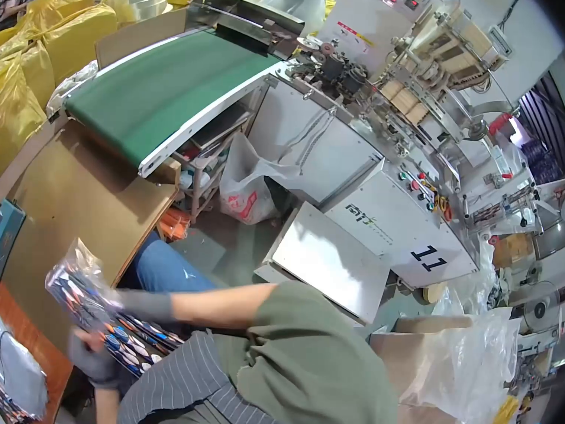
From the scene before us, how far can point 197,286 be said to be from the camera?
1.589 ft

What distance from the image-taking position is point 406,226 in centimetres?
87.3

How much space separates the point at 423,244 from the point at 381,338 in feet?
2.073

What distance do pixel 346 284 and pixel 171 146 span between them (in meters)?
0.880

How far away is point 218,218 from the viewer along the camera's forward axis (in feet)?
3.682

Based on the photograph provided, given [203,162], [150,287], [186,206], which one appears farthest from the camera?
[186,206]

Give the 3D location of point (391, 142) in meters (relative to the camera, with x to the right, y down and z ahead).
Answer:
(0.458, -0.287, 0.841)

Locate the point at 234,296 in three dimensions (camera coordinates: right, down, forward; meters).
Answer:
(-0.070, 0.125, 0.316)

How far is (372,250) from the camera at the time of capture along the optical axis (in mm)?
1078

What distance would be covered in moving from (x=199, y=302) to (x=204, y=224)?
2.689 feet

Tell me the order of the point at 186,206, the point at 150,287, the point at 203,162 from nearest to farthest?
the point at 150,287 → the point at 203,162 → the point at 186,206

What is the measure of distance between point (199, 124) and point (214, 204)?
66.5 cm

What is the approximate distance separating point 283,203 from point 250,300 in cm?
99.7

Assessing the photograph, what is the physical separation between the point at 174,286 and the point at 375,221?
2.650ft

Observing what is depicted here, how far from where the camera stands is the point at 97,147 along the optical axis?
443 mm

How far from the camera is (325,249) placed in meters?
0.985

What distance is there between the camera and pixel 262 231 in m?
1.225

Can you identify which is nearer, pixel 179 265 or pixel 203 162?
pixel 179 265

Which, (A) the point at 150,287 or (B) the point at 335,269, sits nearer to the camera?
(A) the point at 150,287

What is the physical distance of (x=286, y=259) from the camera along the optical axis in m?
0.892

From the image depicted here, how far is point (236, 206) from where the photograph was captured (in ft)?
2.844

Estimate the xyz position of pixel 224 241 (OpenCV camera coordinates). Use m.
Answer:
(-0.280, 0.143, 1.081)
